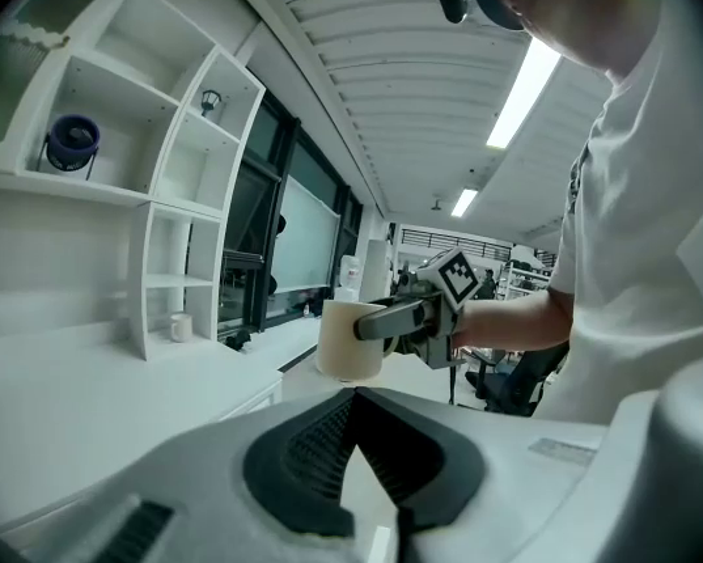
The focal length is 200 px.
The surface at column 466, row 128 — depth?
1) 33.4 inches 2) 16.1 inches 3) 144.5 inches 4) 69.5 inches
4)

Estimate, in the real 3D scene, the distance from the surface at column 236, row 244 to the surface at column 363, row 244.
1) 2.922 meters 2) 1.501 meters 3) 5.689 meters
1)

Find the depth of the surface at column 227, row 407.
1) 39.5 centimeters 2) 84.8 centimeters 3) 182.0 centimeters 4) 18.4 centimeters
1)

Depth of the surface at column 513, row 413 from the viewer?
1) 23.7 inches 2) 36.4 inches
2)

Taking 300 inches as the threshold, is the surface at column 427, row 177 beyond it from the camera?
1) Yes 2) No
2)

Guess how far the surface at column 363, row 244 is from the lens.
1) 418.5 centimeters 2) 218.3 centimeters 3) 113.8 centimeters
1)

